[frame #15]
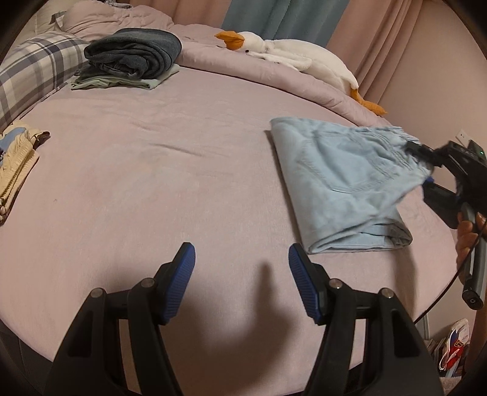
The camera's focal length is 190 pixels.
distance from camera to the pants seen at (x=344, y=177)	191 millimeters
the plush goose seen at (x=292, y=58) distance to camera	584 millimeters
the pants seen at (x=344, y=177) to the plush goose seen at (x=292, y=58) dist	682 millimeters
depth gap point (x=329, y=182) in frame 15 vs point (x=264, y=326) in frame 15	77 millimeters
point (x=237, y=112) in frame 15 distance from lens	317 millimeters
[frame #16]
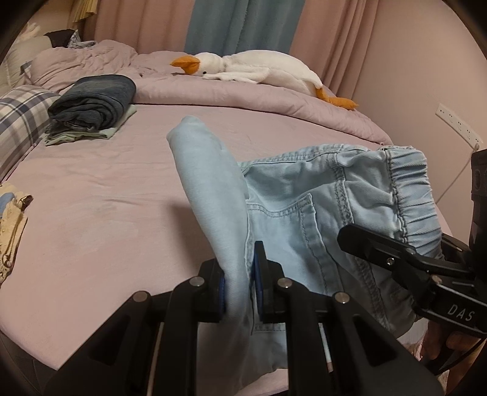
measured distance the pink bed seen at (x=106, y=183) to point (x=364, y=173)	333 millimeters
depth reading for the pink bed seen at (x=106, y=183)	236 millimeters
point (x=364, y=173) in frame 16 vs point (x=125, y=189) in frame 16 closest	point (x=364, y=173) in frame 16
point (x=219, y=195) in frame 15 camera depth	179 millimeters
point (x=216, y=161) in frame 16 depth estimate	132 millimeters
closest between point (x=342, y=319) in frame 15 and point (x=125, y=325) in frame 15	point (x=342, y=319) in frame 15
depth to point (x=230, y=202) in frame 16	121 millimeters
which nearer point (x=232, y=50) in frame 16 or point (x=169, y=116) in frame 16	point (x=169, y=116) in frame 16
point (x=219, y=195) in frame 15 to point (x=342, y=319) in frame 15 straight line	149 millimeters
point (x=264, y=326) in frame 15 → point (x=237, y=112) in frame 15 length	326 millimeters
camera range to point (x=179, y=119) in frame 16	438 millimeters
